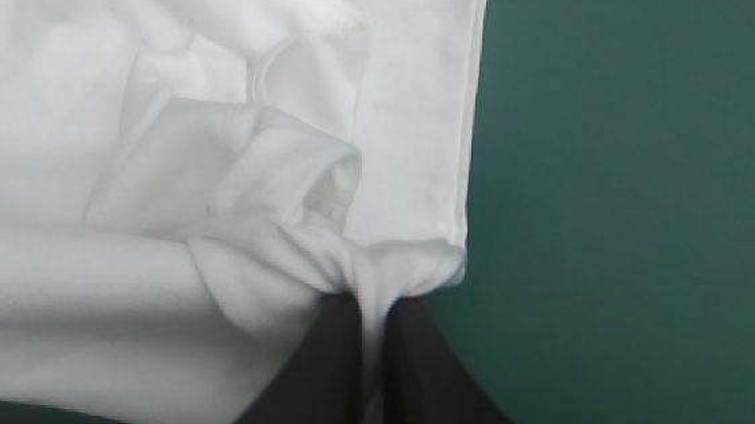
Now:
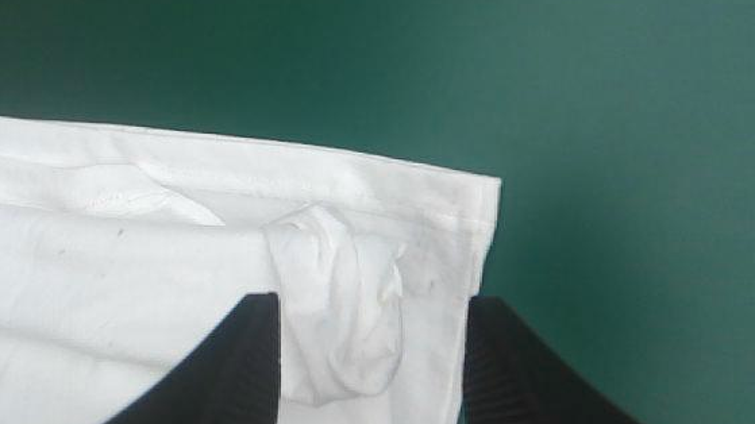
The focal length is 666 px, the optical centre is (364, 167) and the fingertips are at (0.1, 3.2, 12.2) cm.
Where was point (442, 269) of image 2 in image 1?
out of view
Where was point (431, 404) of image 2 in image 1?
[446, 91]
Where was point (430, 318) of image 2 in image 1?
[439, 6]
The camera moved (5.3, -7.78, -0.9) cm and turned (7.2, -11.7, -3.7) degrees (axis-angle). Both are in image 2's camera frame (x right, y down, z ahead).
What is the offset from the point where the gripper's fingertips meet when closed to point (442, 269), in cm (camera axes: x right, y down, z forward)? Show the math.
Match in image 1: out of view, so can't triangulate
Depth ~ 23.8 cm
Right of the camera = (x - centre x) * depth / focal length = (442 - 364) * 23.8 / 666 = 2.8 cm
Down from the camera = (y - centre y) * depth / focal length = (269 - 167) * 23.8 / 666 = 3.6 cm
Offset = (right, down, depth) - fingertips = (2.8, 3.6, 23.8) - (0.1, 3.2, 12.2) = (2.7, 0.4, 11.6) cm
Between the fingers? no
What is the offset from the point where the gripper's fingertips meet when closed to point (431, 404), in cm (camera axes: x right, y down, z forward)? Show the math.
Match in image 1: (446, 91)
Lens distortion: small
Without the rotation = (446, 91) rotated by (-7.2, 11.7, 3.7) degrees = (591, 184)
Disparity in y = 184 - 404 = -220 px
Pixels from centre = 184 - 167 = 17 px
Depth = (focal length * move down - pixels from centre * move ahead) / disparity = (666 * (-7.78) - 17 * (-0.9)) / (-220) = (-5181.48 - (-15.3)) / (-220) = -5166.18 / (-220) = 23.5 cm
Right of the camera = (x - centre x) * depth / focal length = (431 - 364) * 23.5 / 666 = 2.4 cm
Down from the camera = (y - centre y) * depth / focal length = (404 - 167) * 23.5 / 666 = 8.4 cm
Offset = (right, down, depth) - fingertips = (2.4, 8.4, 23.5) - (0.1, 3.2, 12.2) = (2.3, 5.2, 11.3) cm
Between the fingers? no
